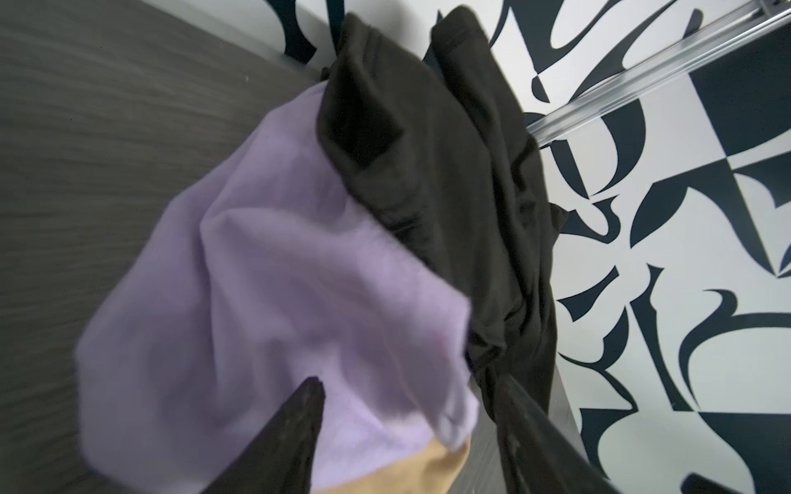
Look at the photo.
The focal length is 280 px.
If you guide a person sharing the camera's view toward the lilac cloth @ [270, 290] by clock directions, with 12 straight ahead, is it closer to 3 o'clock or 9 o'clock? 9 o'clock
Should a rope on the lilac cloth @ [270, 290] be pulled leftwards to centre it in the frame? no
